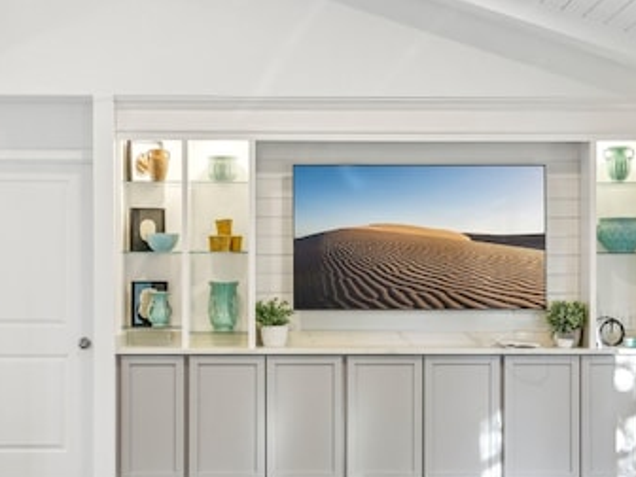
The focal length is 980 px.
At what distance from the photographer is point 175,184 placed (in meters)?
6.20

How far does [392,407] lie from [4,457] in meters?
2.50

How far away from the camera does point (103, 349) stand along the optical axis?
5.84m

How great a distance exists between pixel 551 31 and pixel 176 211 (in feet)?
8.24

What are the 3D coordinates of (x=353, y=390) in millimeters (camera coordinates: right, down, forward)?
(211, 918, 5843)

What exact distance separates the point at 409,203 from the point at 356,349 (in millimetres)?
1042

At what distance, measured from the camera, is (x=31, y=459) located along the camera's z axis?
6190 millimetres

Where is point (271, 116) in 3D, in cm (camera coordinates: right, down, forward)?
(-28, -74, 600)

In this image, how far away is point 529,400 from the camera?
19.2ft

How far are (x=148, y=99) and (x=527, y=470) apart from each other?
10.5 ft

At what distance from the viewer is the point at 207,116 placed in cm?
600

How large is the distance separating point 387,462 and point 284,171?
1.95 metres

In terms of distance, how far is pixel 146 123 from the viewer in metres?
5.99

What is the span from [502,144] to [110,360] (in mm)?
2813

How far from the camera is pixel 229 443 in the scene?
583 centimetres

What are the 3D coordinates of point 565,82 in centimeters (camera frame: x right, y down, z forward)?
(149, -94, 592)

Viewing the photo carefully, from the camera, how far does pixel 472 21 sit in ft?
19.5

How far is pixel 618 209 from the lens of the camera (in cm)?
616
